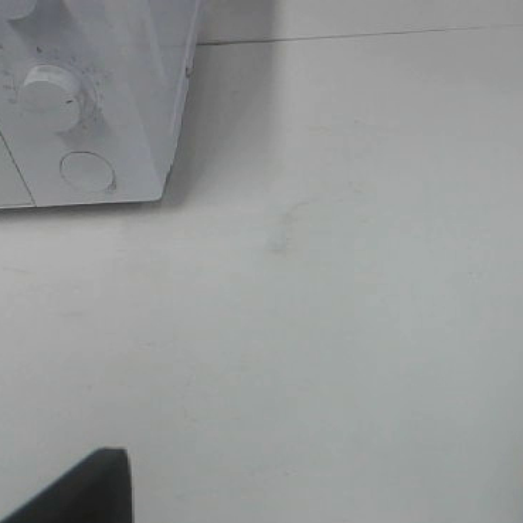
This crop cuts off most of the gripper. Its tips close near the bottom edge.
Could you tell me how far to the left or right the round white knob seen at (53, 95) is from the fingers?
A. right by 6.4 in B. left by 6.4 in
B.
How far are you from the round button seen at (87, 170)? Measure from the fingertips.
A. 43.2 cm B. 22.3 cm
A.
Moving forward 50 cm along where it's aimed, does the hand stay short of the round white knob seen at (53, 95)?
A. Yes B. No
B.
